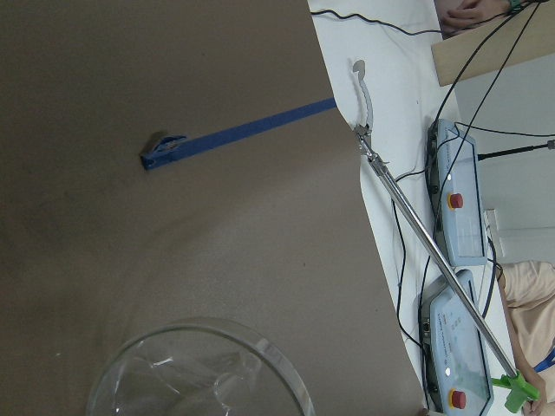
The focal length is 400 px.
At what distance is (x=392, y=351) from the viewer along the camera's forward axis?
16.81 inches

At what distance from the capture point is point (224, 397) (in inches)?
10.21

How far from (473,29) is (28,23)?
0.873 meters

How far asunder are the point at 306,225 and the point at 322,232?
0.85 inches

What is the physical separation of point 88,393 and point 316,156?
25.2 centimetres

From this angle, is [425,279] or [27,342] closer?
[27,342]

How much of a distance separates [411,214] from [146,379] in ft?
1.717

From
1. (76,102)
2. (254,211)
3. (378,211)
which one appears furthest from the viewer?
(378,211)

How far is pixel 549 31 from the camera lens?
2.467 ft

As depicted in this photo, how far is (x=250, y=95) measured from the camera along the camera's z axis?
31.4 centimetres

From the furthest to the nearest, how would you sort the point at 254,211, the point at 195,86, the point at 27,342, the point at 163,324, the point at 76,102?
1. the point at 254,211
2. the point at 195,86
3. the point at 163,324
4. the point at 76,102
5. the point at 27,342

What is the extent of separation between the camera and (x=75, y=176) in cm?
21.3

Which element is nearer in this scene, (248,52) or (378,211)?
(248,52)

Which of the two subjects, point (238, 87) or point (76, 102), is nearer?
point (76, 102)

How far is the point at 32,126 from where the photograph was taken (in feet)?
0.659

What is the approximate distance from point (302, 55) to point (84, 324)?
0.929 ft

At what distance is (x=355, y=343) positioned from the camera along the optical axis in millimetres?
381

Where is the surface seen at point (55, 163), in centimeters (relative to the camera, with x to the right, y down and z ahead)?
(-11.4, -2.4, 20.7)

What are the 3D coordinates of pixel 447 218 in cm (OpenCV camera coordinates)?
(32.6, 1.8, 77.5)

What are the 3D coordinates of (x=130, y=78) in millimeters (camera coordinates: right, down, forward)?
(-89, -79, 243)

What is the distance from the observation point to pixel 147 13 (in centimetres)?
25.6

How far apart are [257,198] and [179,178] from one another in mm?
69

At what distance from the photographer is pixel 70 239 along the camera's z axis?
20.8 centimetres
